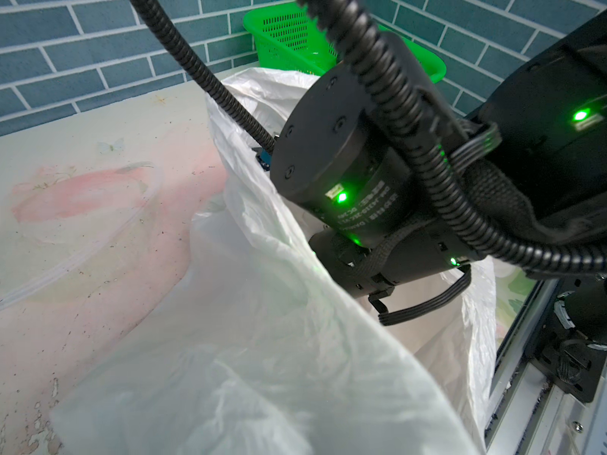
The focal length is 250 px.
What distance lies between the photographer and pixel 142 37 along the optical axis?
508 mm

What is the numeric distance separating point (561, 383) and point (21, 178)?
2.459ft

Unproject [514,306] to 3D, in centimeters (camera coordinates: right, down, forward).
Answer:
(29.2, 10.4, 34.9)

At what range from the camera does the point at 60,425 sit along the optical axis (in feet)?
0.681

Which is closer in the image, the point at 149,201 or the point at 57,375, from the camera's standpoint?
the point at 57,375

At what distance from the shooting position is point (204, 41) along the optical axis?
585 millimetres

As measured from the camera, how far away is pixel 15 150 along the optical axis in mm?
396

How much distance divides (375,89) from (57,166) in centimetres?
50.8

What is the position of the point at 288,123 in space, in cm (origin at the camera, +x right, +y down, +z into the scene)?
(-0.7, -4.1, 11.2)

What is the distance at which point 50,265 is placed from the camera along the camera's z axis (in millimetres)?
301

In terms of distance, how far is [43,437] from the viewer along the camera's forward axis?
212 mm

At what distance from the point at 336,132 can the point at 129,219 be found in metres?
0.368

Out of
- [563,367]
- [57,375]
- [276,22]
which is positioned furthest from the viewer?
[276,22]

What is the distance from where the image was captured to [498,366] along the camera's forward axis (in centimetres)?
30.0

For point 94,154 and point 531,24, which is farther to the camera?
point 531,24

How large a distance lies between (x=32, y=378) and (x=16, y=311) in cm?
7.8

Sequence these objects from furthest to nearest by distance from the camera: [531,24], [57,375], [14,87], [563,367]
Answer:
[531,24] > [14,87] > [563,367] > [57,375]

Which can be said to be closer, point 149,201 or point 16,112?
point 149,201

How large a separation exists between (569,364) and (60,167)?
0.732 metres

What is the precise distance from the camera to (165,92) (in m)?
0.525

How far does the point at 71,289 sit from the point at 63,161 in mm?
219

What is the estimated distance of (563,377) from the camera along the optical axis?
0.289 meters

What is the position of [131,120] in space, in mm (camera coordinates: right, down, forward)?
(-307, -177, 466)
